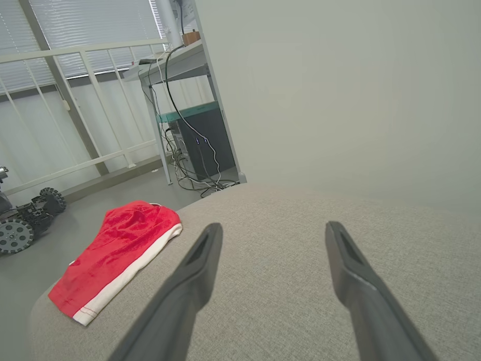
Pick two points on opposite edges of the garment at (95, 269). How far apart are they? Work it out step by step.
True span ≈ 22.3 cm
Opposite edges: (58, 307), (160, 206)
Apparent span = √((160 − 58)² + (307 − 206)²) = 144 px
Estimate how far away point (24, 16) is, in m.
1.728
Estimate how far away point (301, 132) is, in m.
0.821
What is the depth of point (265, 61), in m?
0.802
